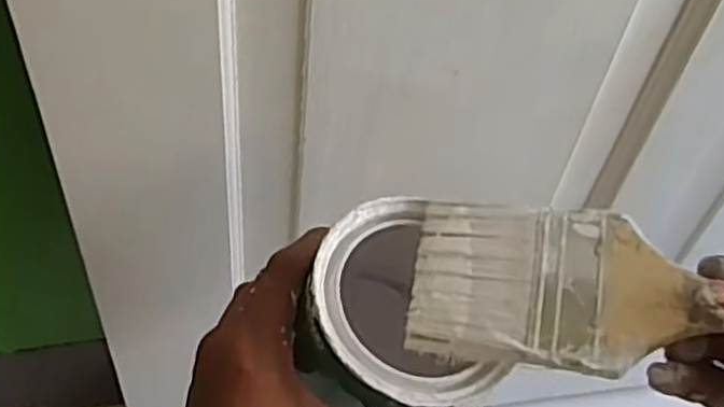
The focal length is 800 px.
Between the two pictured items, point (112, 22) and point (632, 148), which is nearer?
point (112, 22)

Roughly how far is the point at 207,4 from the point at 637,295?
0.771 feet

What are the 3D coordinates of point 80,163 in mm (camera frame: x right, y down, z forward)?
(-162, -23, 444)

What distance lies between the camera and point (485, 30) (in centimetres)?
43.7

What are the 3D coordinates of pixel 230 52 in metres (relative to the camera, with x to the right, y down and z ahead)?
(-0.071, -0.080, 0.421)

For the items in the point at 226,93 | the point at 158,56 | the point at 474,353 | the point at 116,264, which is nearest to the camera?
the point at 474,353

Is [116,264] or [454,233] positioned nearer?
[454,233]

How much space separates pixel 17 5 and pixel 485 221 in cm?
23.6

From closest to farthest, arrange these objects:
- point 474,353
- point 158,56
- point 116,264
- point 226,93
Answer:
1. point 474,353
2. point 158,56
3. point 226,93
4. point 116,264

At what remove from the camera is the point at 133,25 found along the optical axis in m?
0.378

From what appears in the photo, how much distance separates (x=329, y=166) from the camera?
0.499 m

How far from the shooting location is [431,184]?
1.715ft

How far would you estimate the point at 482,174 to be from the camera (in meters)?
0.527

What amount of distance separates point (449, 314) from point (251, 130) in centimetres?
18.6

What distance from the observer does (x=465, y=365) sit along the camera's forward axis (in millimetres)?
349

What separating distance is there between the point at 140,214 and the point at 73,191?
5.0 centimetres

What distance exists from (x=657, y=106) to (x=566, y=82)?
2.94 inches

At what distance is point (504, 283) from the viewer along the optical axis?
35.0cm

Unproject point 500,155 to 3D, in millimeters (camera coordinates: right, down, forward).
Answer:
(87, -30, 518)

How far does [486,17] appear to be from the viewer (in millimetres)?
431

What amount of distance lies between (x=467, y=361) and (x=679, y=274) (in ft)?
0.315

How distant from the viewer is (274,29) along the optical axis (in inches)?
16.41
